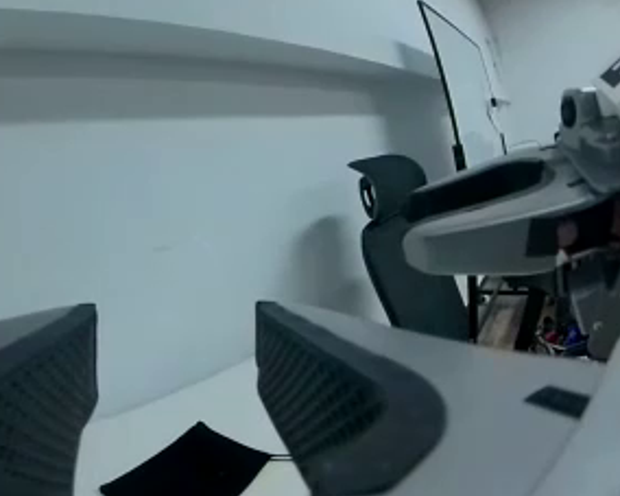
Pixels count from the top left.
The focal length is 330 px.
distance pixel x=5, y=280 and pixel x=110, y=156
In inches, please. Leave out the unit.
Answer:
12.5
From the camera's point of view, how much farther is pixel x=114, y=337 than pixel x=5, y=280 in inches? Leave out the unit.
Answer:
6.9
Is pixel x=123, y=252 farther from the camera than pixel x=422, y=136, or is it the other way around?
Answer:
pixel x=422, y=136
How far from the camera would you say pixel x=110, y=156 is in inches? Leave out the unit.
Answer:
21.8
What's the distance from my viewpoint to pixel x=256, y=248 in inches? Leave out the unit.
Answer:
34.6
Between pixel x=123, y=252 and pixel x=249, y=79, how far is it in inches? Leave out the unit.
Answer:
23.1
